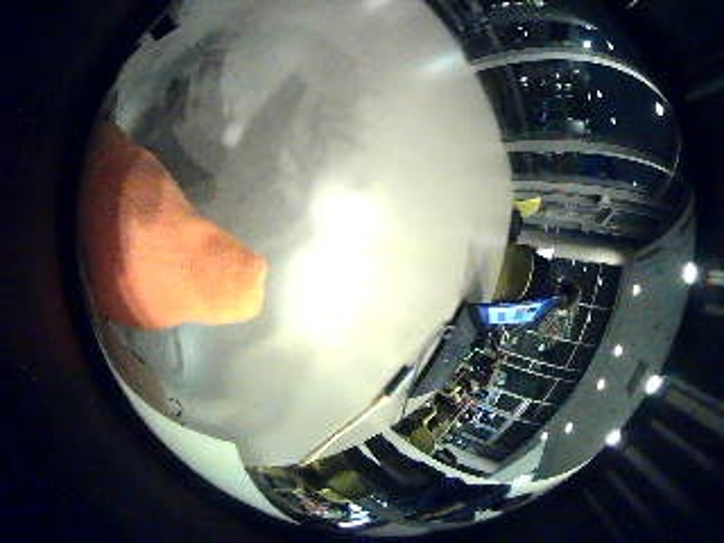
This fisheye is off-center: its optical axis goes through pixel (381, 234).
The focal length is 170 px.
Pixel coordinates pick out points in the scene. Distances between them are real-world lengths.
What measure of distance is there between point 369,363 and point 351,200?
0.200m

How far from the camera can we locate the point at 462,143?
0.869 feet

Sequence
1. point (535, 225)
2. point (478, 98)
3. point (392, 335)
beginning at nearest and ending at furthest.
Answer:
point (392, 335), point (478, 98), point (535, 225)

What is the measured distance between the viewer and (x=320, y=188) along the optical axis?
0.118m

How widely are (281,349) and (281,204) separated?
115 millimetres

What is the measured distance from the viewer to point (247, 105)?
7.2 cm

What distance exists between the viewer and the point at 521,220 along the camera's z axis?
1461 millimetres

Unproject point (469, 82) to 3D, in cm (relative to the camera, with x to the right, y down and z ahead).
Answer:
(19.5, -32.4, 27.2)

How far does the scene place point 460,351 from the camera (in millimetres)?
426

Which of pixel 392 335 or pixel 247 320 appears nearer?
pixel 247 320

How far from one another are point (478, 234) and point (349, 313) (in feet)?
1.168

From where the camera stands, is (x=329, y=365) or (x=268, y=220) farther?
(x=329, y=365)

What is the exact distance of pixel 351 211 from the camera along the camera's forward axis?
13.9 centimetres

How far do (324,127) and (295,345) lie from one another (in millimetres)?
175

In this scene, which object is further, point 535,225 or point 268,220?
point 535,225

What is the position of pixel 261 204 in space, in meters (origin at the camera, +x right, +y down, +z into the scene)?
(-0.076, -0.014, 0.092)

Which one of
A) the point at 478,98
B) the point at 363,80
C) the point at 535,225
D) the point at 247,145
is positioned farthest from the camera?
the point at 535,225

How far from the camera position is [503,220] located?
0.589 meters

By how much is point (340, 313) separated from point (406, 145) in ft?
0.596

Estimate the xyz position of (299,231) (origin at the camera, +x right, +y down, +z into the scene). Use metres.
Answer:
(-0.058, 0.003, 0.111)

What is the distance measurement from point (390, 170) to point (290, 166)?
93mm

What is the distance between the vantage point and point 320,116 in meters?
0.107

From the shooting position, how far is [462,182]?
0.279 m
